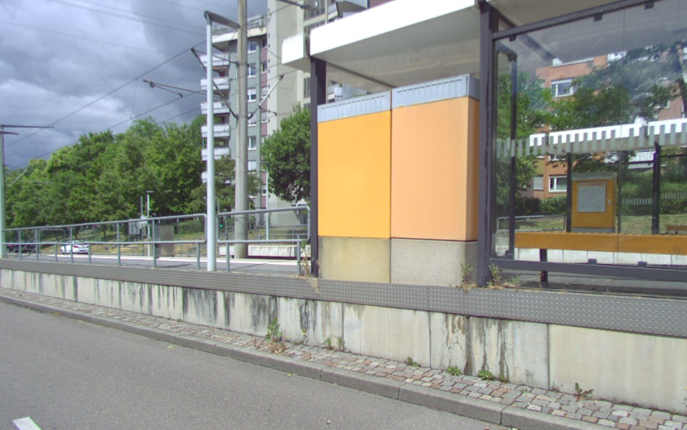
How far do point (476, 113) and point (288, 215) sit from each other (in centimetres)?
4997

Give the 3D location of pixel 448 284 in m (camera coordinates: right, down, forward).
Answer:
(1.03, 0.66, 4.64)

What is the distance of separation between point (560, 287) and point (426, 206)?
148 cm

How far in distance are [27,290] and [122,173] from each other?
41.5 m

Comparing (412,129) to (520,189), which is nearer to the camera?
(520,189)

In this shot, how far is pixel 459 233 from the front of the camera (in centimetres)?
462

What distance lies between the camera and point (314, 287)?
5.95m

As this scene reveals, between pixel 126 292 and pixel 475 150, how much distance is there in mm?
7483

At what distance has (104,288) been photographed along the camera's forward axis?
9.95 m

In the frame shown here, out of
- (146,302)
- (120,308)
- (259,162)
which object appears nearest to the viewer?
(146,302)

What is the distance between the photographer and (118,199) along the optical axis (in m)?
50.3

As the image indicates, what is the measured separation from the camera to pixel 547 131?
4173 mm

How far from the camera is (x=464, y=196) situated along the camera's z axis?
4550mm

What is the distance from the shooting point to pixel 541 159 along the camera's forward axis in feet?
14.1

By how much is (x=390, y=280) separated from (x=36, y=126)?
136 feet

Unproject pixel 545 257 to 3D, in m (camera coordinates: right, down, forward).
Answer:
(1.79, 0.37, 4.16)

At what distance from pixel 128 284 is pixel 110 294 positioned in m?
0.87

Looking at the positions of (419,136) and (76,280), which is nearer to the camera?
(419,136)

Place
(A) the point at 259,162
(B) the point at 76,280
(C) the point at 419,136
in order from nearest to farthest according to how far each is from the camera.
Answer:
(C) the point at 419,136 < (B) the point at 76,280 < (A) the point at 259,162

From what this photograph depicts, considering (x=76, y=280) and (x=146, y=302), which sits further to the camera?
(x=76, y=280)

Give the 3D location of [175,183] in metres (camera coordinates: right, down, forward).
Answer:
(-20.81, -3.82, 60.57)

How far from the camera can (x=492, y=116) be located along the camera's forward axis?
452 cm

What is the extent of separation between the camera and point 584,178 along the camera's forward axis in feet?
13.3
